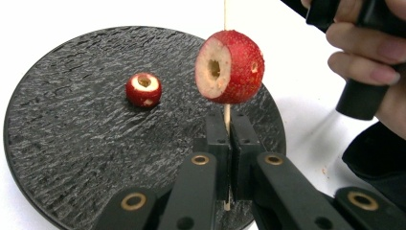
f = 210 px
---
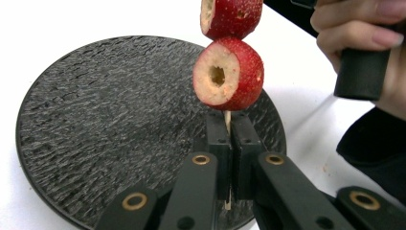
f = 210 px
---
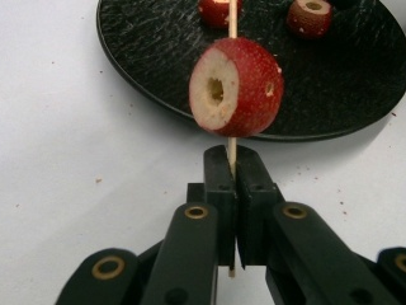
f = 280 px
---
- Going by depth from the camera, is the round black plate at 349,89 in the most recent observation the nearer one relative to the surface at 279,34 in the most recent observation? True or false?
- True.
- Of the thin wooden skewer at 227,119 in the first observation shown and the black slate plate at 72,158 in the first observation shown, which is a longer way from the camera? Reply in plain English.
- The black slate plate is more distant.
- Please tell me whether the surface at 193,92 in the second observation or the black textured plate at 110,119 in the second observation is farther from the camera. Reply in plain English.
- The surface at 193,92 in the second observation lies farther out.
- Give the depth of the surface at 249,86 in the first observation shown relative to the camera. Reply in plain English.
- It's about 7.0 centimeters away.
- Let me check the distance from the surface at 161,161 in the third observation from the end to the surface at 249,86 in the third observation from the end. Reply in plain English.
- Close to 10.1 centimeters.
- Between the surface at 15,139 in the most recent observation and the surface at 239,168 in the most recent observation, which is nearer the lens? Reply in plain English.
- That's the surface at 239,168 in the most recent observation.
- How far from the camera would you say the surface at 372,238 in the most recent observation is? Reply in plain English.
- Roughly 13.4 centimeters.
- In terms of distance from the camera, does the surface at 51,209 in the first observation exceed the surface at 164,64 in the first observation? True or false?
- False.
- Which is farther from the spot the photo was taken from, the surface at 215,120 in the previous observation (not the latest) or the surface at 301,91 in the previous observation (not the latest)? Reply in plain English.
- The surface at 301,91 in the previous observation (not the latest) lies farther out.
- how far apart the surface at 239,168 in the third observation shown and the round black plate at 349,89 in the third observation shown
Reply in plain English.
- roughly 11.9 centimeters
